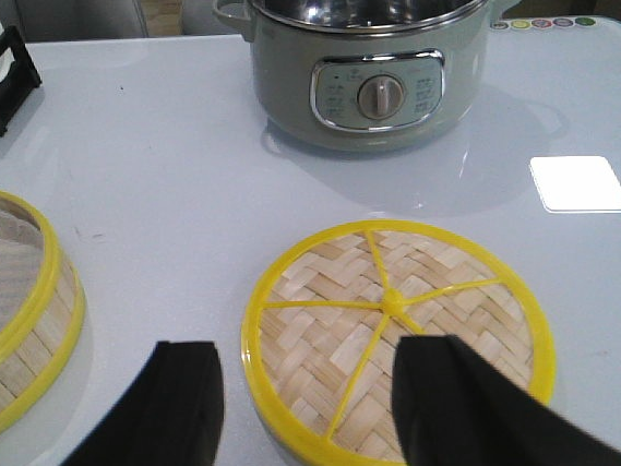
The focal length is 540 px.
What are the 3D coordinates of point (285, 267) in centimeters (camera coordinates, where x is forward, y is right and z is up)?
(43.3, -2.0, -2.8)

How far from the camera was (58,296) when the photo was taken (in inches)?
15.29

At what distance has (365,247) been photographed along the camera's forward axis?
43.4 cm

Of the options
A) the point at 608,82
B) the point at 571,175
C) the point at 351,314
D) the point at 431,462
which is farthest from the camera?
the point at 608,82

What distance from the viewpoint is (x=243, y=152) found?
1.877ft

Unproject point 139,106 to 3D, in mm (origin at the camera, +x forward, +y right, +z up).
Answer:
(645, -207, 153)

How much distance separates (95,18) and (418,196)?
60.5 centimetres

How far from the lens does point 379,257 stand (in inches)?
16.58

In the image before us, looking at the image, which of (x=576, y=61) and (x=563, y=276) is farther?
(x=576, y=61)

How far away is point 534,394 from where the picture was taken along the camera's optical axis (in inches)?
13.73

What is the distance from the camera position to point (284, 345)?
0.376m

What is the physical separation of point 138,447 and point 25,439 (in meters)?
0.351

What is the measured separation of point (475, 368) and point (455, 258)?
1.128ft

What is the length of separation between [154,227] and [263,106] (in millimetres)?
173

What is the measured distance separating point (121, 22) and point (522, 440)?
84.4cm

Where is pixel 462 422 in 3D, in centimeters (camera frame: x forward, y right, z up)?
(8.3, 2.3, -2.9)

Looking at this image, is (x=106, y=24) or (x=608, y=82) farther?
(x=106, y=24)

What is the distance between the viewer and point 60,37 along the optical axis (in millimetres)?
880

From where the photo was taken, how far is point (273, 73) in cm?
51.4

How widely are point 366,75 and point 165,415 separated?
42.1 cm

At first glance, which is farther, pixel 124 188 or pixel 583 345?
pixel 124 188

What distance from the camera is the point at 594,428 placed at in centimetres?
35.5

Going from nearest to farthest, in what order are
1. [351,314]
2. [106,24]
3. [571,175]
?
[351,314]
[571,175]
[106,24]
